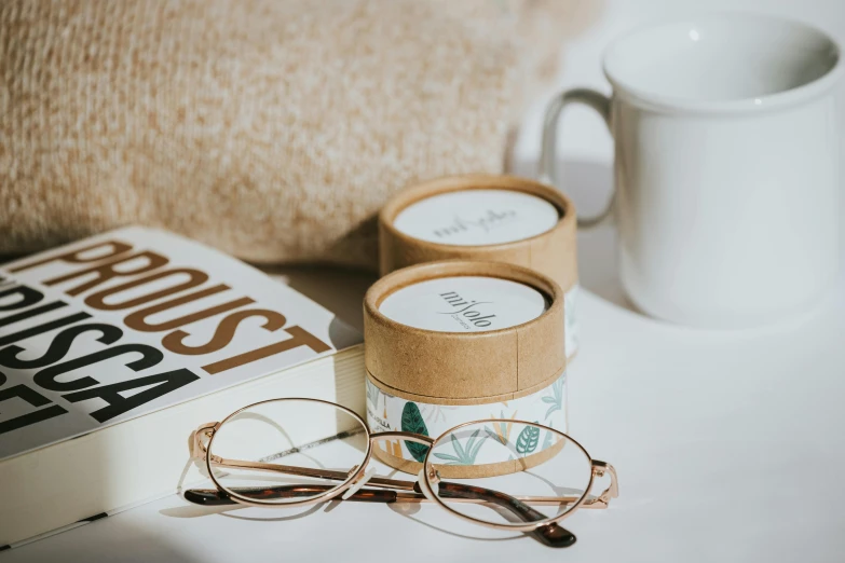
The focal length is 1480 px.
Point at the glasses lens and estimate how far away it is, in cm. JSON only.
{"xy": [508, 472], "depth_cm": 47.7}
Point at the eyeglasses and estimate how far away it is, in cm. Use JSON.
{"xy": [444, 466], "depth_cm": 47.3}
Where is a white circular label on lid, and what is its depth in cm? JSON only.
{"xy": [477, 218], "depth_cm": 54.7}
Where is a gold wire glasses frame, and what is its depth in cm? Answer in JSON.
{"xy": [395, 485], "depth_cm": 47.2}
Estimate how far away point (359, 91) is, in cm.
58.1
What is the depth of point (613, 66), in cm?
56.5
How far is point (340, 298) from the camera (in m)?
0.595
